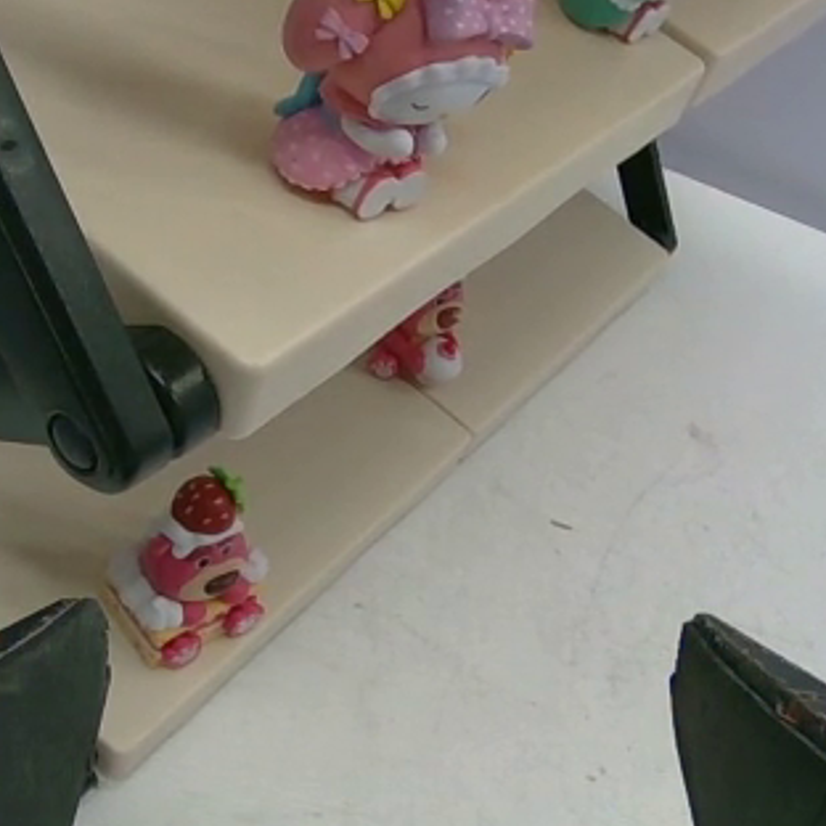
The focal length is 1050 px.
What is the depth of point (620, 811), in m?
0.440
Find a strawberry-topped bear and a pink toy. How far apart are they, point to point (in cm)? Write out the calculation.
Strawberry-topped bear: pixel (189, 581), depth ≈ 35.2 cm
Pink toy: pixel (406, 30), depth ≈ 17.6 cm
Offset in the image plane ≈ 12.9 cm
Depth offset = 35.2 - 17.6 = 17.6 cm
Distance = sqrt(offset in the image plane^2 + depth offset^2) = sqrt(12.9^2 + 17.6^2) = 21.8 cm
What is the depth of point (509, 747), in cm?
43.8
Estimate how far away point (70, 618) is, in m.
0.137
